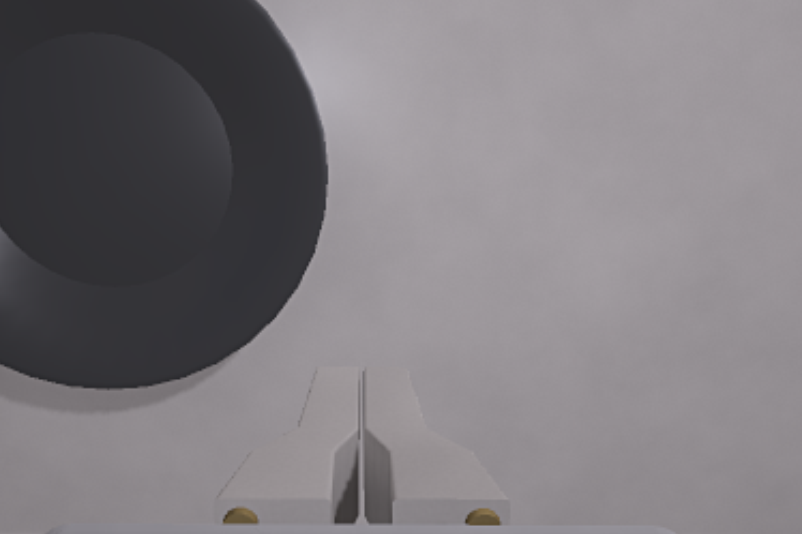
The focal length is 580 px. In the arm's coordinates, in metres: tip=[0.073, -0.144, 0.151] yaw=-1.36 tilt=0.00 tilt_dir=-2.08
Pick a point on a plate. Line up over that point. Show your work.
Plate: at (84, 151)
Spot straight below the gripper: (361, 236)
Offset right in the picture ≈ -0.117 m
Offset up in the picture ≈ 0.039 m
Picture right, in the arm's axes = (cos(yaw), sin(yaw)) = (cos(-1.36), sin(-1.36)) = (0.209, -0.978)
Picture up, in the arm's axes = (-sin(yaw), cos(yaw)) = (0.978, 0.209)
Move = offset right × picture right + offset up × picture up = -0.117 × (0.209, -0.978) + 0.039 × (0.978, 0.209) = (0.014, 0.123) m
Goal = tip + move = (0.073, -0.144) + (0.014, 0.123) = (0.087, -0.021) m
Distance to move = √(0.014² + 0.123²) = 0.124 m
Lined up before moving (within 0.02 m)? 0.124 ≥ 0.02, so no
